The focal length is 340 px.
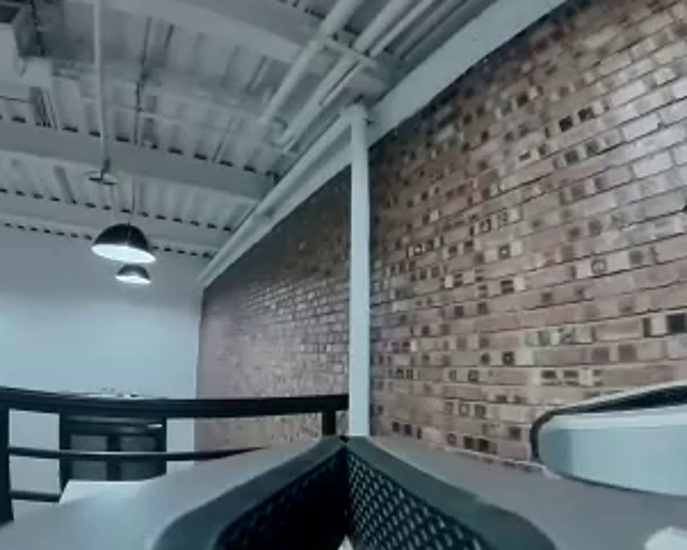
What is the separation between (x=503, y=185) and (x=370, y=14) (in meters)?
1.355

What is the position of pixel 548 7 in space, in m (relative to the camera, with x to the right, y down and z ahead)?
(0.794, -1.036, 1.021)

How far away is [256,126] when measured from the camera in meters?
2.687

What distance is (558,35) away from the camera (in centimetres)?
99.4

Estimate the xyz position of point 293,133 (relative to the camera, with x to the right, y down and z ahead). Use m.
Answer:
(-0.337, -0.954, 2.212)

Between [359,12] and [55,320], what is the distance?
19.124 ft

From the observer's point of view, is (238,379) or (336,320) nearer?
(336,320)

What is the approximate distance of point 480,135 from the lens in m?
1.297

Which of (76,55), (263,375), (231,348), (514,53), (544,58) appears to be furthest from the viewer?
(231,348)

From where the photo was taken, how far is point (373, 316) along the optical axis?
5.747ft

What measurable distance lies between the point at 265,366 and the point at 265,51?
2.466 m

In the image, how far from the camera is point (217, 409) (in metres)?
1.349

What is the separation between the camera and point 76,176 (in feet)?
11.173

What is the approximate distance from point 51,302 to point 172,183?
140.97 inches

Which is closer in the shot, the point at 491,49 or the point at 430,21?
the point at 491,49

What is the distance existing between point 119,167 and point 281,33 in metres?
2.087

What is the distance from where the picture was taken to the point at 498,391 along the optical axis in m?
1.089

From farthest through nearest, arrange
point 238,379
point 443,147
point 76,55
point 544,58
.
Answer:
point 238,379
point 76,55
point 443,147
point 544,58

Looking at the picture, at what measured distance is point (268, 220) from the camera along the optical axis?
344.2 centimetres

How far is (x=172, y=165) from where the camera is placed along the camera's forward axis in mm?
3006

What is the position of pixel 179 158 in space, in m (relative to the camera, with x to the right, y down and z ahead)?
(-1.580, -1.123, 3.051)

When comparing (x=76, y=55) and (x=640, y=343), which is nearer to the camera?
(x=640, y=343)

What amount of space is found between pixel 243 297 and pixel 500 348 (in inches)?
132.34
